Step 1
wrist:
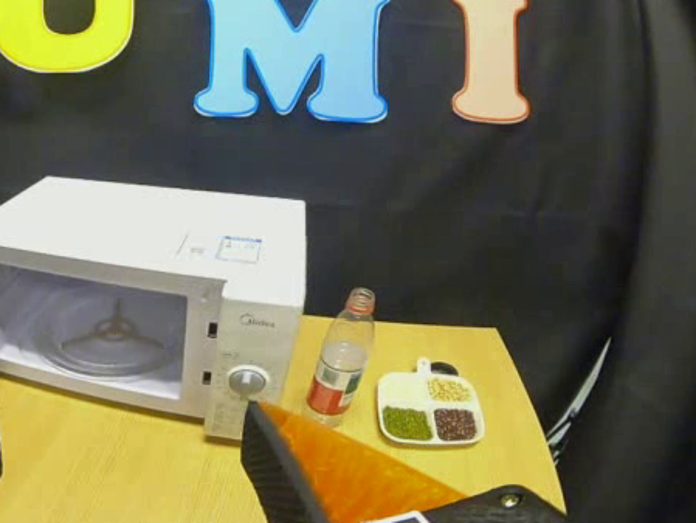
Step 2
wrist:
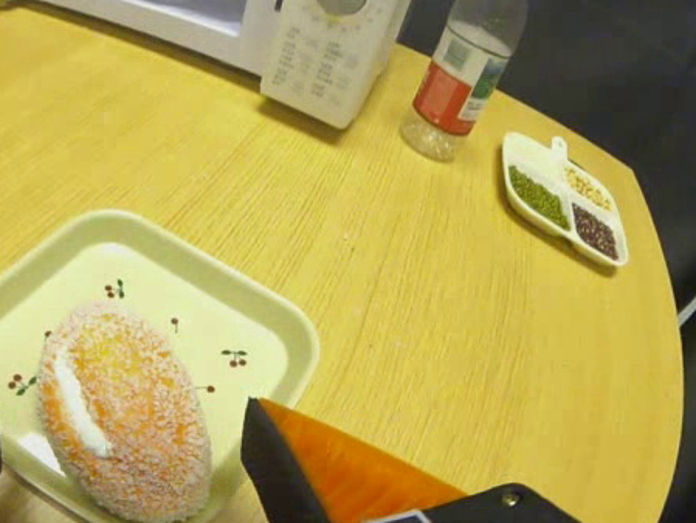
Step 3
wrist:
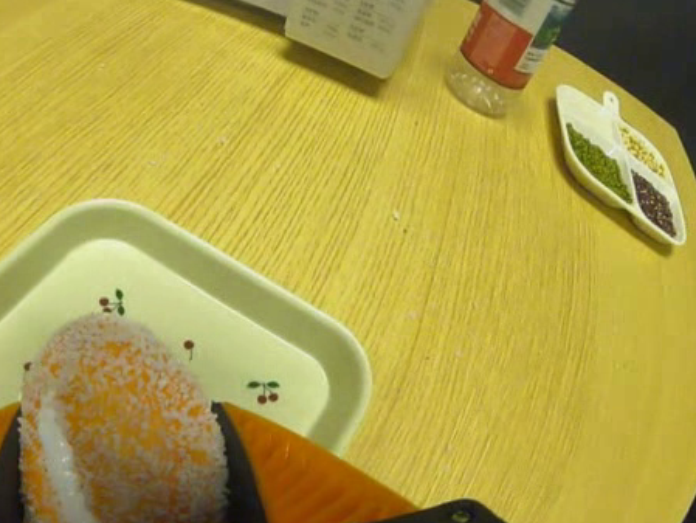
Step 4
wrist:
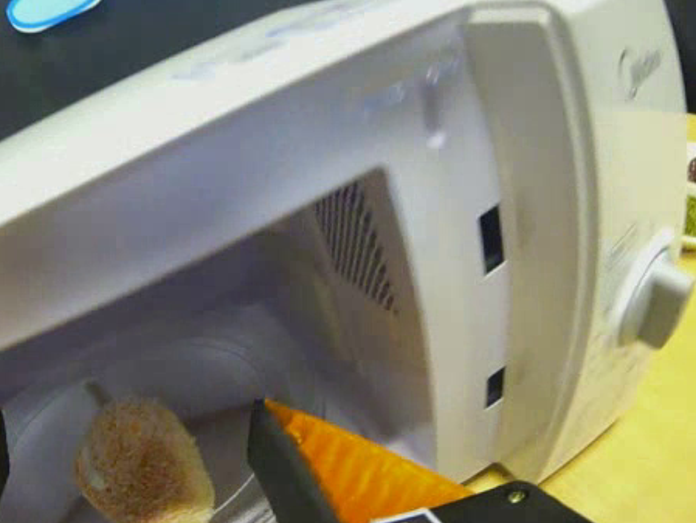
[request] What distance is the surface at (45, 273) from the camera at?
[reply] about 7.9 cm
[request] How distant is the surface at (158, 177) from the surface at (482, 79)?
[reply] about 9.1 cm
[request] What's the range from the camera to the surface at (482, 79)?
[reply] about 12.3 cm
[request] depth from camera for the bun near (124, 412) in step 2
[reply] about 15.0 cm
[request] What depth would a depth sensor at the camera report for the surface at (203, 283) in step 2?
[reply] about 24.9 cm
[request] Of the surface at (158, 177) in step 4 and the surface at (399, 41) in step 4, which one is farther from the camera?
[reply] the surface at (399, 41) in step 4
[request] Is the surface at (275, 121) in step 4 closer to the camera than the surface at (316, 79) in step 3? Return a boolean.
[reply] true
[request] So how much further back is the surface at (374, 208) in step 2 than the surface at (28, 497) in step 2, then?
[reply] about 21.1 cm
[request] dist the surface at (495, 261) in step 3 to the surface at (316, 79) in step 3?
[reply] about 17.4 cm
